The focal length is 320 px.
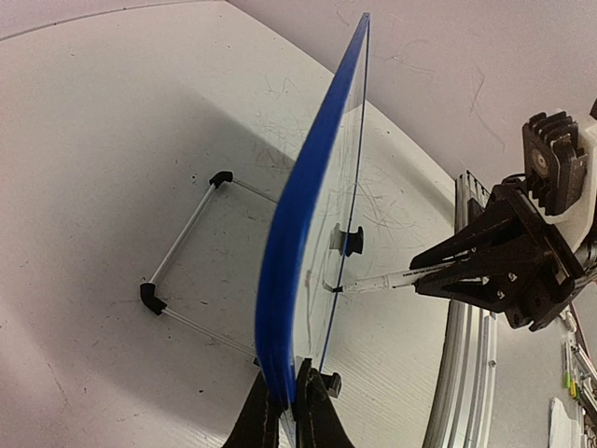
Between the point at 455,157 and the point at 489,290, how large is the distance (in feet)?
1.847

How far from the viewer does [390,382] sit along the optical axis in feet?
0.909

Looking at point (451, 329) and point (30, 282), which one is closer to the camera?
point (30, 282)

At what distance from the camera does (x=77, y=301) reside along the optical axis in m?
0.186

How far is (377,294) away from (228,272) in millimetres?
171

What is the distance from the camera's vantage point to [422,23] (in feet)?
1.773

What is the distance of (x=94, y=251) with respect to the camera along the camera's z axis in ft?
0.699

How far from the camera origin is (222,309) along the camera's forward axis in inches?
9.53

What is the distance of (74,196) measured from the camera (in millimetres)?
226

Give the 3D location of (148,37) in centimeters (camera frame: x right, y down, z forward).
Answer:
(-22.0, -28.0, 40.6)

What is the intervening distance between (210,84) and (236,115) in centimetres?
6.8

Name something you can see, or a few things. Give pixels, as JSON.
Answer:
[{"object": "thin wire stand", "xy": [178, 241]}]

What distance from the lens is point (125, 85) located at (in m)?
0.326

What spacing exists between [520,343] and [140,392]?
586 millimetres

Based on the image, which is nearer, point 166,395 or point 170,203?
point 166,395

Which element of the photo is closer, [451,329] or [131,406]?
[131,406]

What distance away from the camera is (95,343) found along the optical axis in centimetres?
17.8

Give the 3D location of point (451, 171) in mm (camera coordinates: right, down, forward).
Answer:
(382, -111, 681)
